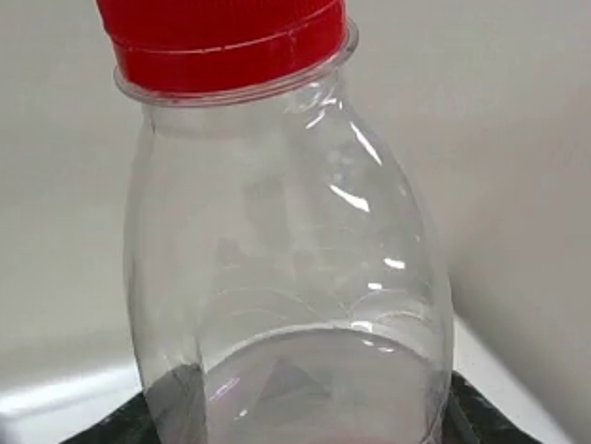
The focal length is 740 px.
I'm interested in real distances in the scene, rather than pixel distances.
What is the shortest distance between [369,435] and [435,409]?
1.8cm

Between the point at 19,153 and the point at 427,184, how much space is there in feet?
1.630

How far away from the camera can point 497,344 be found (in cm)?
108.9

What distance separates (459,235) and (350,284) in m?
0.961

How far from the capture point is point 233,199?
10.0 cm

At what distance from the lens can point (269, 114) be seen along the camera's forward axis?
9.6cm

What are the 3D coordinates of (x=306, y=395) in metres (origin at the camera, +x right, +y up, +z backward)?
(0.002, -0.025, -0.107)

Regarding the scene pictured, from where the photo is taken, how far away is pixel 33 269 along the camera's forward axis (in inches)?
22.79

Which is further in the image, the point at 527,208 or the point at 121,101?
the point at 527,208

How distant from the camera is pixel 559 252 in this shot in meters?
1.034

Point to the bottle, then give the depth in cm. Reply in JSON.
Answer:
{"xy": [287, 373], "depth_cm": 10.6}

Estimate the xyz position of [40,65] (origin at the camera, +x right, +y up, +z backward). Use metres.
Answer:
(-0.151, 0.092, -0.465)

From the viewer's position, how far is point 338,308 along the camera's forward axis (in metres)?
0.105

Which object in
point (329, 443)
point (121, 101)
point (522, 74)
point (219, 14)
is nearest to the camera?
point (219, 14)

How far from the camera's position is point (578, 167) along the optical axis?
1004 millimetres

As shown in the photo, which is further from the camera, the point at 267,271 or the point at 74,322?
the point at 74,322

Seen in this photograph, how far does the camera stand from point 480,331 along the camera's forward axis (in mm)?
1095

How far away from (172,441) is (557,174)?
0.997m
